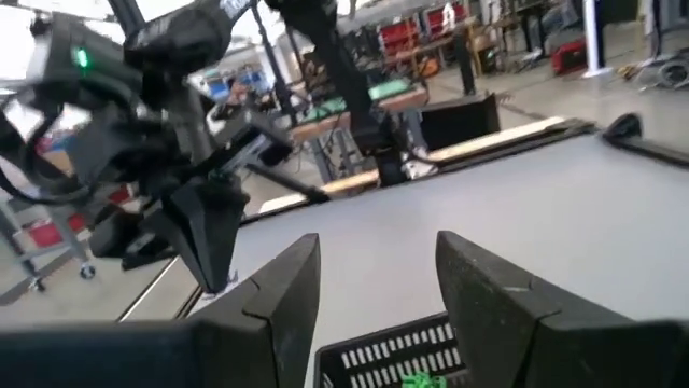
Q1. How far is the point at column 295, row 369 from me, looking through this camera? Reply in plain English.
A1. The point at column 295, row 369 is at a depth of 0.07m.

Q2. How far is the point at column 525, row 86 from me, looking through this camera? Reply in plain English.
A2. The point at column 525, row 86 is at a depth of 4.17m.

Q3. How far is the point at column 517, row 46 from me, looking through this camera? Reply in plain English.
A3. The point at column 517, row 46 is at a depth of 4.28m.

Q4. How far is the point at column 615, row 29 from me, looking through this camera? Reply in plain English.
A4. The point at column 615, row 29 is at a depth of 3.88m.

